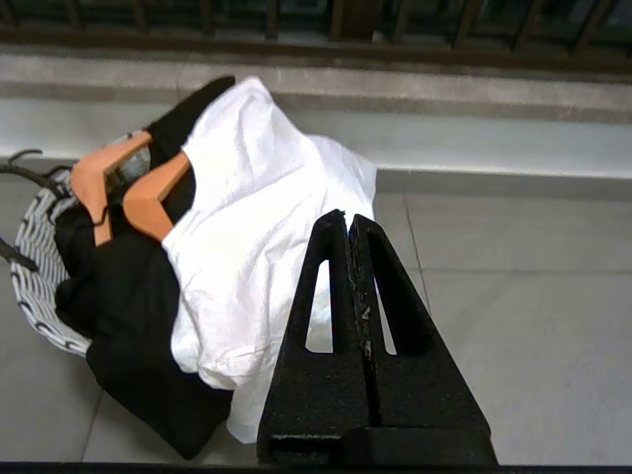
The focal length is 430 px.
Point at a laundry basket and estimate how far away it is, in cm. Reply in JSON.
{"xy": [38, 272], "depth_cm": 50.9}
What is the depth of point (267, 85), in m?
0.84
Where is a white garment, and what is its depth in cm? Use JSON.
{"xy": [278, 175], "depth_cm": 49.4}
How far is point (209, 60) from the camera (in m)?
0.86
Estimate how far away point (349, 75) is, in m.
0.88
